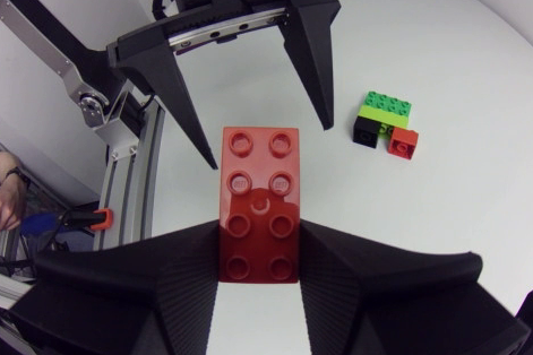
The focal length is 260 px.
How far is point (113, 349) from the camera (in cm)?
2.4
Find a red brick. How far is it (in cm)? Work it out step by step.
Pixel: (263, 188)
Opposite edges: (259, 128), (259, 283)
Apparent size = 283 - 128 = 155 px
True size ≈ 6.1 cm
Depth = focal length * true size / apparent size = 260 * 6.1 / 155 = 10.2 cm
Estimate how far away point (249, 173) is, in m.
0.100
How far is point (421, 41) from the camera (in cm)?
38.9
